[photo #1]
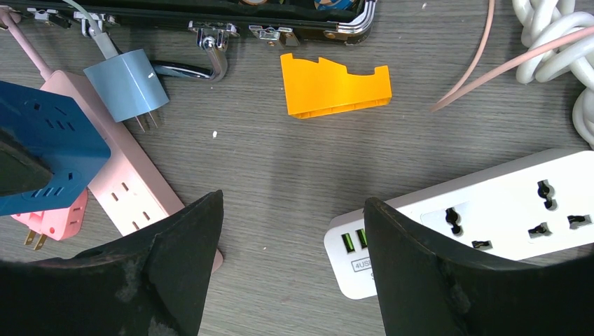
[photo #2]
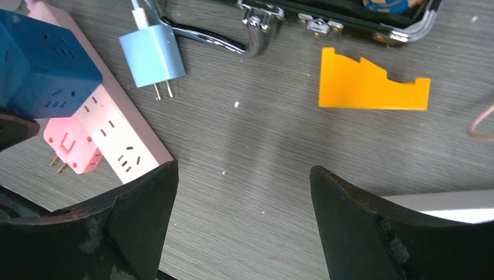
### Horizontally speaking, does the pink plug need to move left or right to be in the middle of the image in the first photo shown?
Right

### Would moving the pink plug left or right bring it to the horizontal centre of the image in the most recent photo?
Right

